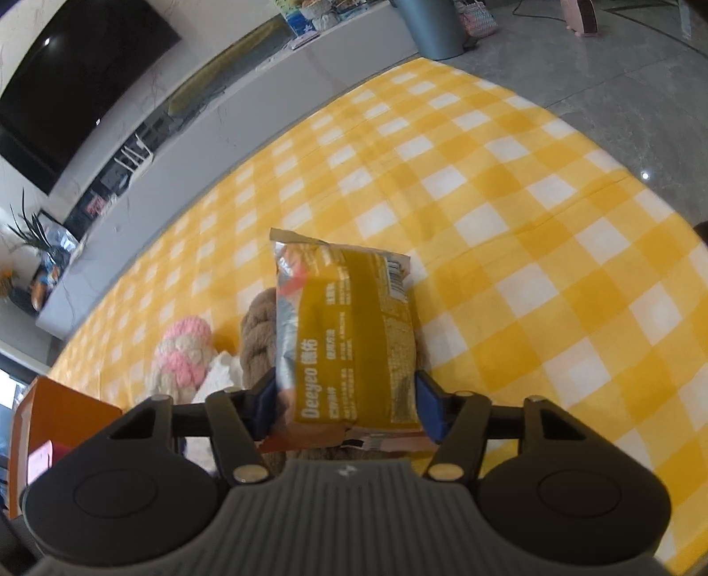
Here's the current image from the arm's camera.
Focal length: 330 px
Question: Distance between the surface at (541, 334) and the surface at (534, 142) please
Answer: ~15.5 centimeters.

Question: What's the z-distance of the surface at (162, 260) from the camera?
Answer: ~40.5 centimeters.

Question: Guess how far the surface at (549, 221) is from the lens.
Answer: ~17.6 centimeters.

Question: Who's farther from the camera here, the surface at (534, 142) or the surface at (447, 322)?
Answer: The surface at (534, 142).

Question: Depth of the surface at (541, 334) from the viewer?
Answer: ~14.9 centimeters.

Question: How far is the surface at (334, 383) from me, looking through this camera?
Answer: ~10.8 centimeters.

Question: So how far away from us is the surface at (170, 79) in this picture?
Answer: ~123.8 centimeters.

